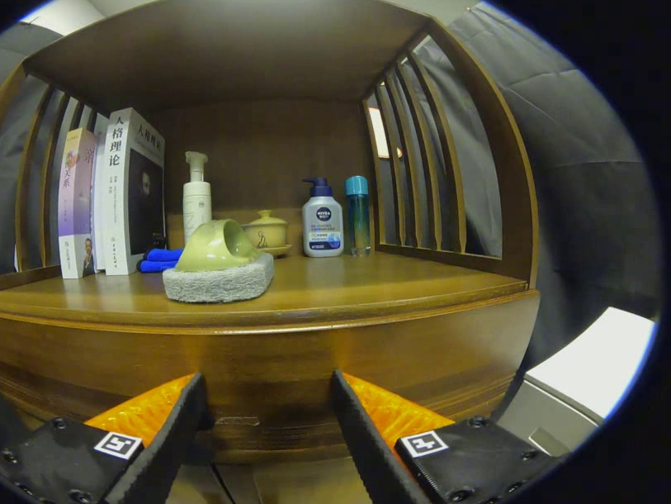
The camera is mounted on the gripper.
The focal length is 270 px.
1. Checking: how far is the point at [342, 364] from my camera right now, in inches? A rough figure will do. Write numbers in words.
Six inches.
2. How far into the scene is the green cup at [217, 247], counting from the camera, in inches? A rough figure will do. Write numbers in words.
Seven inches.
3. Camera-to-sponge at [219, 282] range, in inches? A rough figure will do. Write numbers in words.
Six inches.
